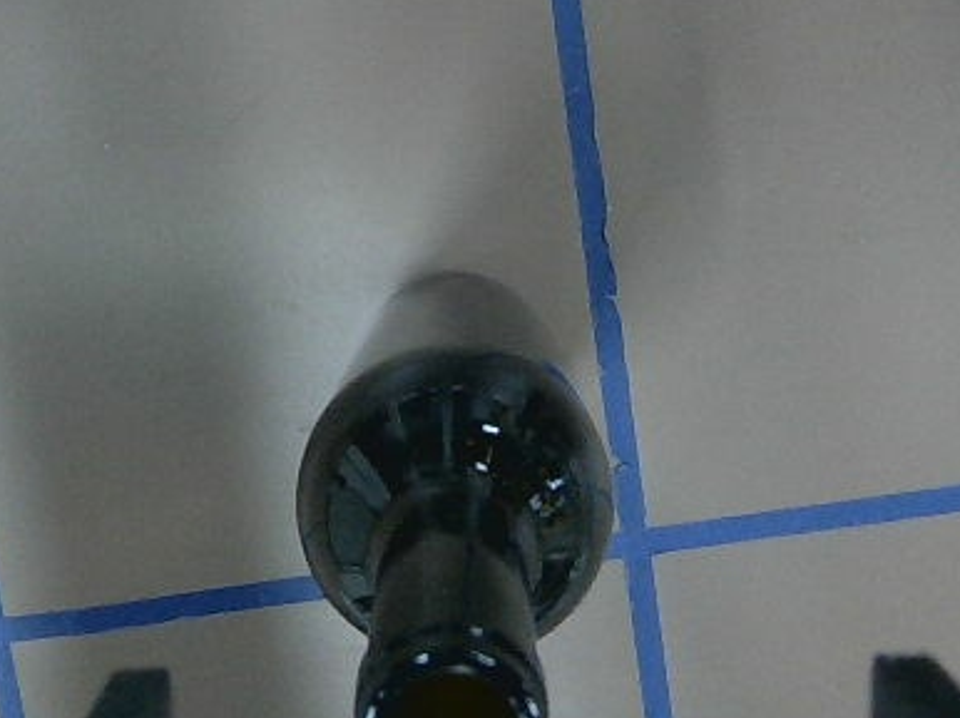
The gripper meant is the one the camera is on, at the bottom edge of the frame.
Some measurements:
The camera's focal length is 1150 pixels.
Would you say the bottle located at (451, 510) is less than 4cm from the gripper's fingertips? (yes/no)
No.
